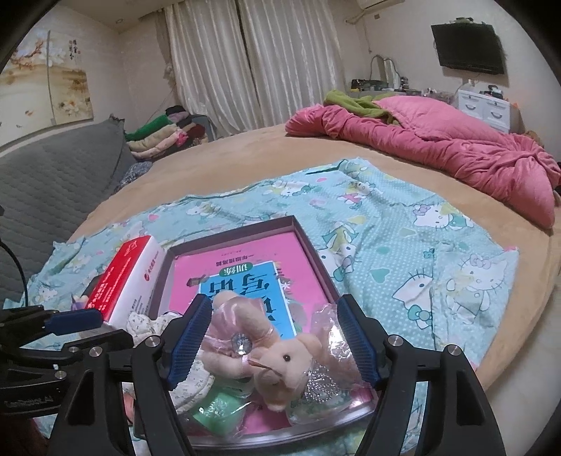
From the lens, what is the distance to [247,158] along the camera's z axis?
0.854m

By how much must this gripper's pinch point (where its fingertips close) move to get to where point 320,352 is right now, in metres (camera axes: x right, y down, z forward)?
(0.030, 0.044, 0.009)

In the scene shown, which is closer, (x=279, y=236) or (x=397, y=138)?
(x=279, y=236)

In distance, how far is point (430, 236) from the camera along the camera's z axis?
0.915ft

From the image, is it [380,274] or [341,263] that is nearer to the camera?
[380,274]

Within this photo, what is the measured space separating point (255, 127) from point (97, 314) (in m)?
2.894

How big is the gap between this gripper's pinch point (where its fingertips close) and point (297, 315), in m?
0.118

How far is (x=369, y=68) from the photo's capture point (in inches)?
90.60

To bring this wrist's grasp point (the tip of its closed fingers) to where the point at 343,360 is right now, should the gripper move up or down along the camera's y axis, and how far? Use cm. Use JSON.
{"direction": "down", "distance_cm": 4.8}

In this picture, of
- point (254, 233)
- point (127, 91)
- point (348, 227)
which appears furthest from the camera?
point (127, 91)

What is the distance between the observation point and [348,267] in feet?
0.845

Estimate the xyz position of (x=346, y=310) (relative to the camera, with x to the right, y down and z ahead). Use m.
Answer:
(0.034, 0.035, 0.099)

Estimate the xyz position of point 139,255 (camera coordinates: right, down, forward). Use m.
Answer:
(-0.195, 0.022, 0.262)

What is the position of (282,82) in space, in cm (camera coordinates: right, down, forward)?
(7.7, -204.8, 228.1)

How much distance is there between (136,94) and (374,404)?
3.240 meters

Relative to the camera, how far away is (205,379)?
0.130m

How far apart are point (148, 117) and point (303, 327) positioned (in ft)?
9.799

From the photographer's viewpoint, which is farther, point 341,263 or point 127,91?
point 127,91

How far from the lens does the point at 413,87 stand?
172.6cm

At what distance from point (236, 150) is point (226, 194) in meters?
0.582

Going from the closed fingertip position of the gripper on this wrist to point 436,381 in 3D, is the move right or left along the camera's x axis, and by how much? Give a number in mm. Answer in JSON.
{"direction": "right", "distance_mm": 60}

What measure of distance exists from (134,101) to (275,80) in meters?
1.861

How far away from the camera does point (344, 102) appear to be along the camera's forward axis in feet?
2.754

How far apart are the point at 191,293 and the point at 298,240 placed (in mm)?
183

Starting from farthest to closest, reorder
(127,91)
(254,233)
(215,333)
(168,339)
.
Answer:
(127,91), (254,233), (215,333), (168,339)

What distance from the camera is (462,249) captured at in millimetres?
237

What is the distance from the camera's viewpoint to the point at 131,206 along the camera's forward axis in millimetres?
706
